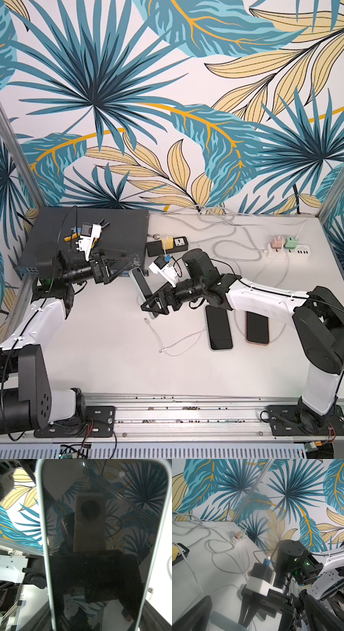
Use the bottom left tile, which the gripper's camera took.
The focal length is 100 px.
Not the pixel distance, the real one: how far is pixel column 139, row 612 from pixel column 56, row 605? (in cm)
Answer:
5.9
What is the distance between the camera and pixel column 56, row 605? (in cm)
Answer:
6.9
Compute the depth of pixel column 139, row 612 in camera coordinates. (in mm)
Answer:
67
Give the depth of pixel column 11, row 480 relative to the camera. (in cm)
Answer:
19.5
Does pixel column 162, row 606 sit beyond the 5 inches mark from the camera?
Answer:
Yes.
